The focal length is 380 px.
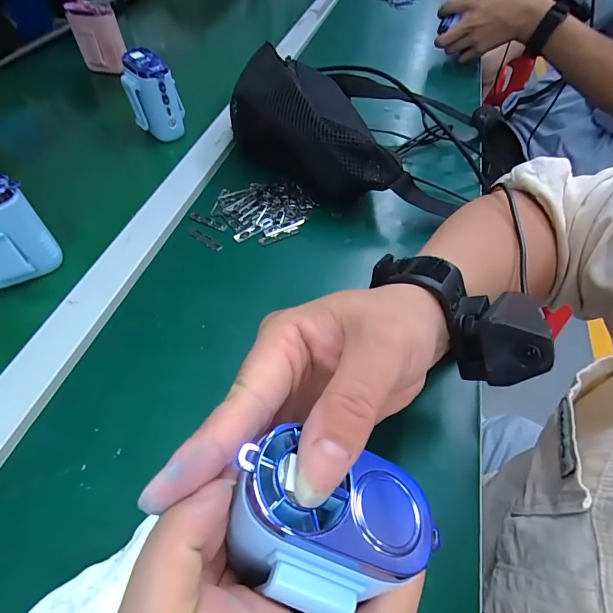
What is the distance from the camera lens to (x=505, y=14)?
0.54 metres

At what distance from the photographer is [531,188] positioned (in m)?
0.28

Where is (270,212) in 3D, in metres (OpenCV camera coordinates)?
(-0.037, -0.097, 0.390)

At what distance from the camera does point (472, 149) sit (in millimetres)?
454

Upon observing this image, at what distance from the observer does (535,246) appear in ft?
0.91

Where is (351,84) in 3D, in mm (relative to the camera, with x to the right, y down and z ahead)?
(54, -269, 458)

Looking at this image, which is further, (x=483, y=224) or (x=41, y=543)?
(x=483, y=224)

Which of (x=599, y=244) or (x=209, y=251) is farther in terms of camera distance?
(x=209, y=251)

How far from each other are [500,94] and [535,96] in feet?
4.02

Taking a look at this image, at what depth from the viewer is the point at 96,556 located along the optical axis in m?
0.21

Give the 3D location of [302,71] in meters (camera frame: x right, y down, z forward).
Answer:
(-0.005, -0.266, 0.428)

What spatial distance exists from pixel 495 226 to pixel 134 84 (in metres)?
0.41

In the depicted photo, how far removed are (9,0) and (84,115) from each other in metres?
0.17

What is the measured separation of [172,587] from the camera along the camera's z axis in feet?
0.31

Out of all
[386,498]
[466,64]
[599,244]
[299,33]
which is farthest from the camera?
[299,33]

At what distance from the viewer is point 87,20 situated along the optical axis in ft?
1.75

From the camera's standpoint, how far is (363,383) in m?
0.13

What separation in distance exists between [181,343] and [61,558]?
0.476 feet

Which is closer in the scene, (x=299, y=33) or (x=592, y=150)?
(x=592, y=150)

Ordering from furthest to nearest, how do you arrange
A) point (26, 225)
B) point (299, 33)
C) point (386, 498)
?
point (299, 33)
point (26, 225)
point (386, 498)

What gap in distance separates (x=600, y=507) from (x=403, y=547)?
4.59 inches

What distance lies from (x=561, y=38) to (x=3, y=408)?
0.77m

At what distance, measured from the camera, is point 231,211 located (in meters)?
0.39
